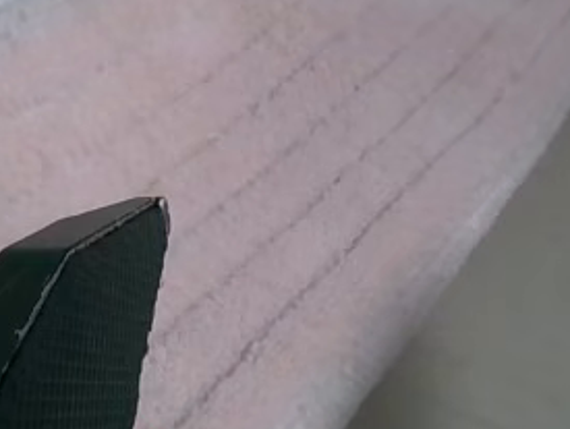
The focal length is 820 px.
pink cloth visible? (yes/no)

yes

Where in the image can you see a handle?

not in this picture

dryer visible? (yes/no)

no

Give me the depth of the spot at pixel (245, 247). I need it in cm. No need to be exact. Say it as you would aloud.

fourteen centimetres

